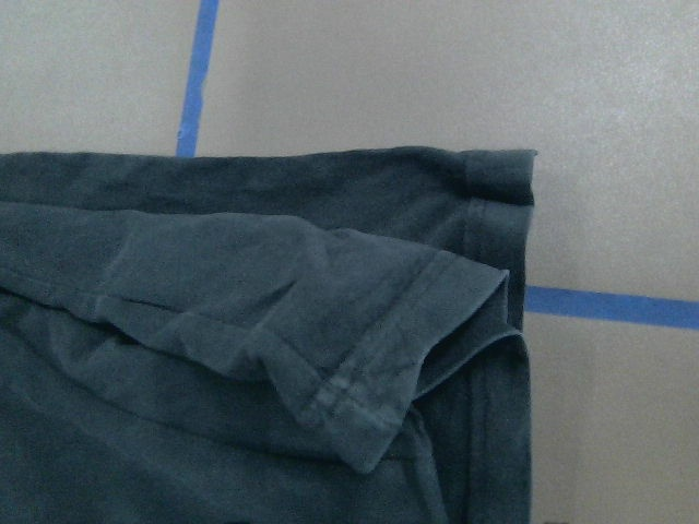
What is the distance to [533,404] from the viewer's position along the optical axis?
0.596 ft

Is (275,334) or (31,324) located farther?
(31,324)

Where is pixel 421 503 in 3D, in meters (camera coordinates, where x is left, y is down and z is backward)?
(-0.024, 0.083, -0.171)

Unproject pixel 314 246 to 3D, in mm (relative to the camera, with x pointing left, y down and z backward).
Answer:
(12, -5, -166)

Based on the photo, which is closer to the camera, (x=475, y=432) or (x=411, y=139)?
(x=475, y=432)

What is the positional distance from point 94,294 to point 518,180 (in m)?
0.17

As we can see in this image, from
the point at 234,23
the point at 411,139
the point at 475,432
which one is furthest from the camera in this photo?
the point at 234,23

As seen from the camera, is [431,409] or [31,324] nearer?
[431,409]

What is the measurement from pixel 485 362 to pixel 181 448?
0.12 m

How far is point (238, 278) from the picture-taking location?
0.17 meters

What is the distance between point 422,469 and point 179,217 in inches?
5.19

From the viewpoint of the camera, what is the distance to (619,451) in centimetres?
17.3

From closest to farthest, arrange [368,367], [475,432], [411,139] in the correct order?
1. [368,367]
2. [475,432]
3. [411,139]

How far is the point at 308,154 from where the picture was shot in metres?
0.21

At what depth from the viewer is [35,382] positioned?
0.687 ft

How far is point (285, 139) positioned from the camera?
0.22 meters

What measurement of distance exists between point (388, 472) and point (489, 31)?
0.18m

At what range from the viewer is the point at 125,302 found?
0.19m

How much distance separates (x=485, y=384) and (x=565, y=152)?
9.5 centimetres

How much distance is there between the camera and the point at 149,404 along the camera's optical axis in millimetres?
191

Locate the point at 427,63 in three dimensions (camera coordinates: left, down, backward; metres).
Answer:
(-0.032, -0.083, -0.214)

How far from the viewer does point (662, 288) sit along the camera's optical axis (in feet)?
0.59

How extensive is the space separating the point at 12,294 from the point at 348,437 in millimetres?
173
